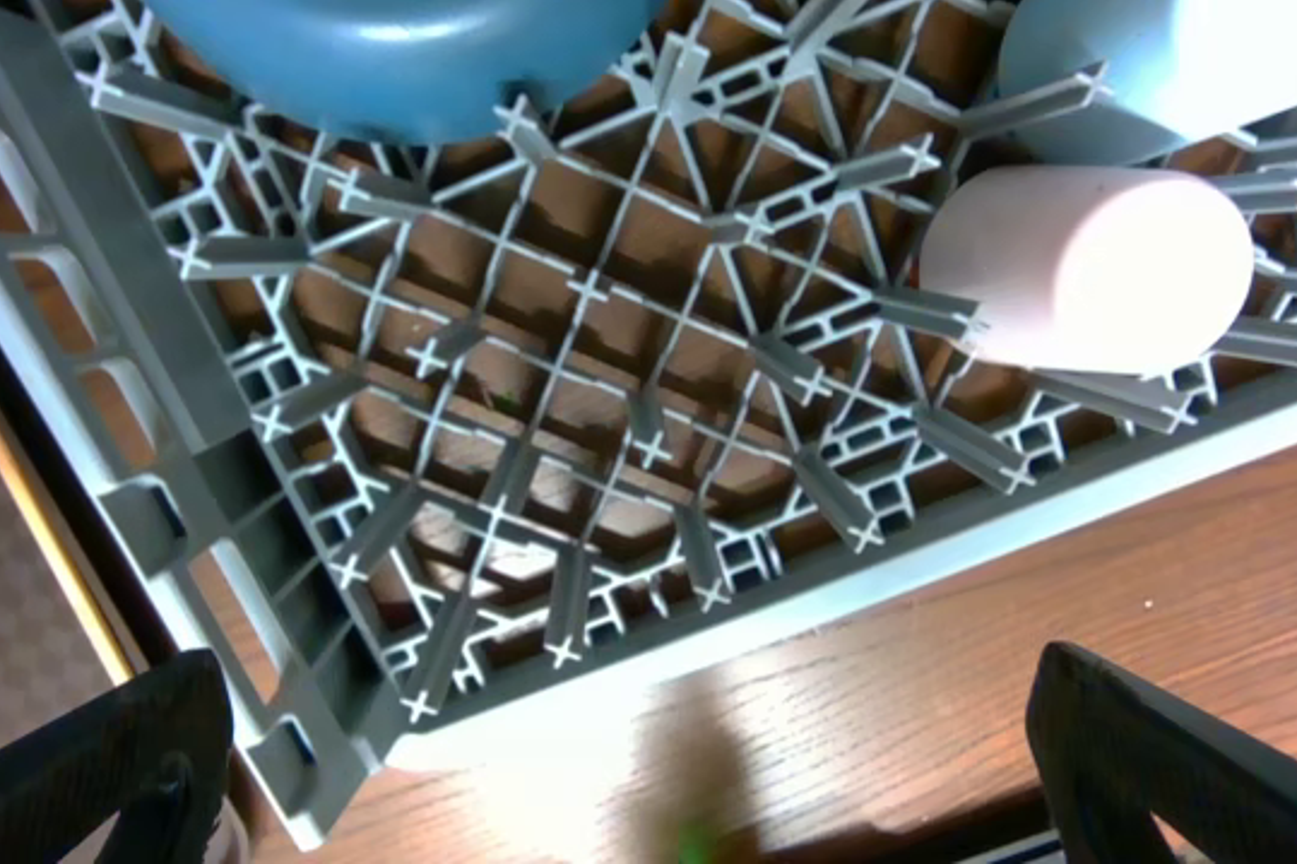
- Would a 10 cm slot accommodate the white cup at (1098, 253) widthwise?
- Yes.
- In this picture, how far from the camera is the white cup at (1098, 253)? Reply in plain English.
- The distance between the camera and the white cup at (1098, 253) comes out to 22 cm.
